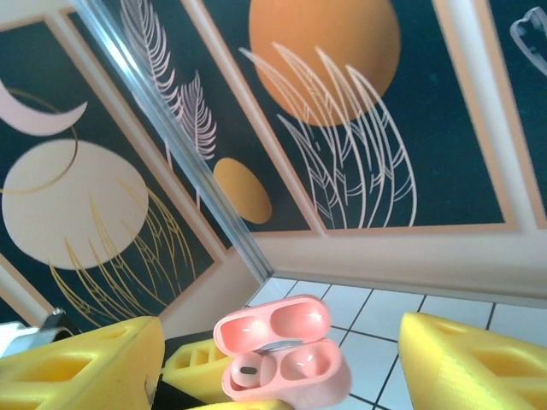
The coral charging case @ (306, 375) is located 3.0 inches from the end effector's fingertips.
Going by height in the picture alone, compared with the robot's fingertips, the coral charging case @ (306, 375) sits lower.
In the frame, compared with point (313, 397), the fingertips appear higher.
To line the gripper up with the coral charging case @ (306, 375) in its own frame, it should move 0.5 inches to the right and 2.6 inches down.
